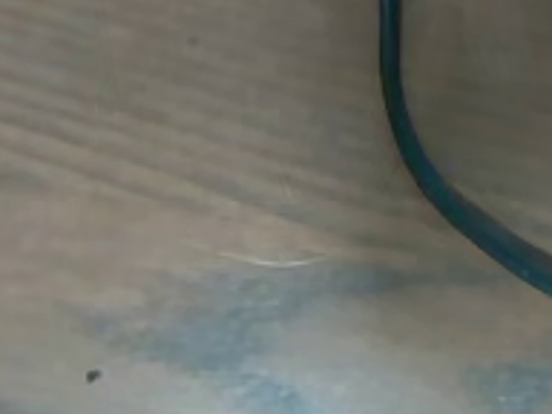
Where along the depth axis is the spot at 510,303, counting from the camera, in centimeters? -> Its depth is about 27.1 cm.
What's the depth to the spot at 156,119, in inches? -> Depth: 11.7 in.
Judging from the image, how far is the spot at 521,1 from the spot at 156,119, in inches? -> About 4.6 in, straight-line.
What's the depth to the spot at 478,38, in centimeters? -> Roughly 28.3 cm from the viewpoint.
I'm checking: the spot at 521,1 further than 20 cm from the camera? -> Yes
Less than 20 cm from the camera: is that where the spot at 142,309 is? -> No
